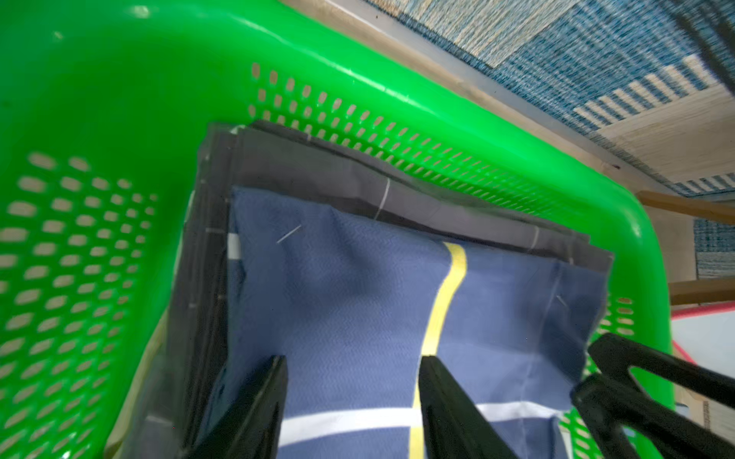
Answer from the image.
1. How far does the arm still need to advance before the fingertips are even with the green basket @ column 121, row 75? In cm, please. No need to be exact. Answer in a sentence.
Projected onto the approach axis, the distance from the fingertips to the green basket comes to 4cm.
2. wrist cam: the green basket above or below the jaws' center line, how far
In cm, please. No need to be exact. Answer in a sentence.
Looking through the wrist camera, the vertical separation between the gripper's forward line and the green basket is 9cm up.
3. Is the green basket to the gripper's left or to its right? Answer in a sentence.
Relative to my fingers, the green basket is on my left.
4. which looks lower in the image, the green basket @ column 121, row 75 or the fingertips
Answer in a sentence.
The fingertips are lower in the image.
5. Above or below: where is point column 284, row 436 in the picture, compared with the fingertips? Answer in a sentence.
In the picture, point column 284, row 436 is below the fingertips.
